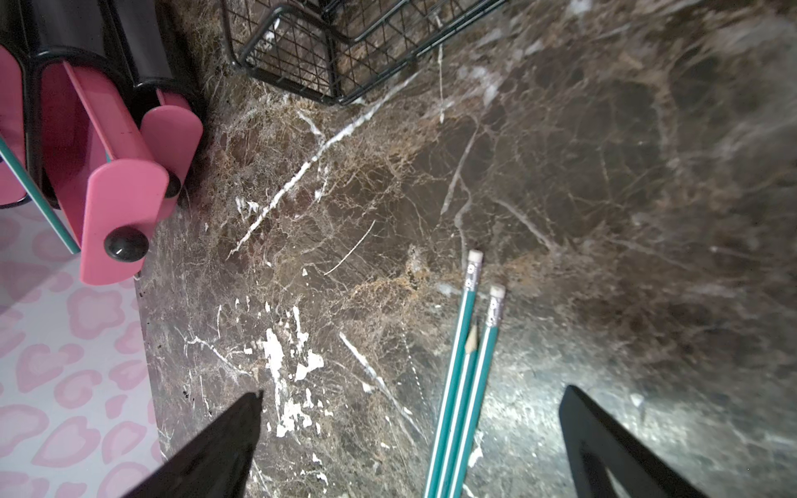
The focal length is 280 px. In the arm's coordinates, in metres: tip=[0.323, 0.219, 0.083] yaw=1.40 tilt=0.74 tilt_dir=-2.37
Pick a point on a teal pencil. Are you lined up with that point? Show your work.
Teal pencil: pixel (471, 345)
Spot straight below the gripper: (480, 347)
Gap right in the image ≈ -0.004 m
Gap up in the image ≈ 0.000 m
Image right, in the arm's axes = (cos(yaw), sin(yaw)) = (cos(1.40), sin(1.40)) = (0.170, 0.985)
Image up, in the arm's axes = (-sin(yaw), cos(yaw)) = (-0.985, 0.170)
Move = gap right × image right + gap up × image up = -0.004 × (0.170, 0.985) + 0.000 × (-0.985, 0.170) = (-0.001, -0.004) m
New position = tip + move = (0.323, 0.219) + (-0.001, -0.004) = (0.322, 0.215) m
Distance to move = √((-0.001)² + (-0.004)²) = 0.004 m
Lined up (within 0.02 m)? 0.004 < 0.02, so yes
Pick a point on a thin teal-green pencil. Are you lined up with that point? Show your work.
Thin teal-green pencil: pixel (474, 256)
Spot straight below the gripper: (480, 347)
Gap right in the image ≈ -0.003 m
Gap up in the image ≈ 0.045 m
Image right, in the arm's axes = (cos(yaw), sin(yaw)) = (cos(1.40), sin(1.40)) = (0.170, 0.985)
Image up, in the arm's axes = (-sin(yaw), cos(yaw)) = (-0.985, 0.170)
Move = gap right × image right + gap up × image up = -0.003 × (0.170, 0.985) + 0.045 × (-0.985, 0.170) = (-0.045, 0.005) m
New position = tip + move = (0.323, 0.219) + (-0.045, 0.005) = (0.278, 0.224) m
Distance to move = √((-0.045)² + 0.005²) = 0.045 m
Lined up (within 0.02 m)? 0.045 ≥ 0.02, so no
